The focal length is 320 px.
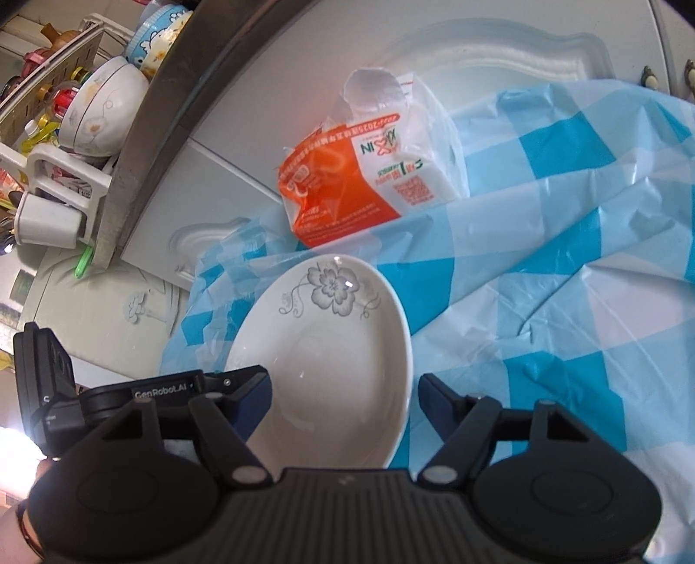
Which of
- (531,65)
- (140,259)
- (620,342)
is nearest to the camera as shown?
(620,342)

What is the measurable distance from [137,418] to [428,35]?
250 millimetres

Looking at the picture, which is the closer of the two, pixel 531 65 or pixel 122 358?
pixel 531 65

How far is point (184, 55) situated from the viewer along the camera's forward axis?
0.154m

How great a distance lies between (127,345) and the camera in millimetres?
582

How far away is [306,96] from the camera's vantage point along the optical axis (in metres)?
0.213

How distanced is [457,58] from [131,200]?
378 mm

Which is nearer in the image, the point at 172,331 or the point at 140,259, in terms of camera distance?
the point at 140,259

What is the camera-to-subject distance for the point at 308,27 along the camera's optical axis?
15.7 cm

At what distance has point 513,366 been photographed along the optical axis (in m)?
0.136

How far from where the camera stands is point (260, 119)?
0.236 m

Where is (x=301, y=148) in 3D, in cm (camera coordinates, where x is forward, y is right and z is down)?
(19.8, -2.9, -10.3)

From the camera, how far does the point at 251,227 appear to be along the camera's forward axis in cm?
35.9

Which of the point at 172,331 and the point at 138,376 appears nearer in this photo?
the point at 138,376

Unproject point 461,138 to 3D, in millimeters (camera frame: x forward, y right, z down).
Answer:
(200, 84, -118)

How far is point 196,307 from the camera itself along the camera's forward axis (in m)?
0.417

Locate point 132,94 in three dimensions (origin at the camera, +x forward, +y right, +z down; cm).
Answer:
(24.4, -23.5, -23.2)

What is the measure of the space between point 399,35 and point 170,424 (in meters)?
0.241

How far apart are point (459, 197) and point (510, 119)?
0.088 m

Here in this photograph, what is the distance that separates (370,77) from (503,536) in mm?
201

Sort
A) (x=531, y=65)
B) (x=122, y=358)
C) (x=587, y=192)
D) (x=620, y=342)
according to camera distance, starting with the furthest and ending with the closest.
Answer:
(x=122, y=358) > (x=531, y=65) > (x=587, y=192) > (x=620, y=342)

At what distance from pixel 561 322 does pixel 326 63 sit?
22.0 cm

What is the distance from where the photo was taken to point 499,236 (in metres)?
0.159
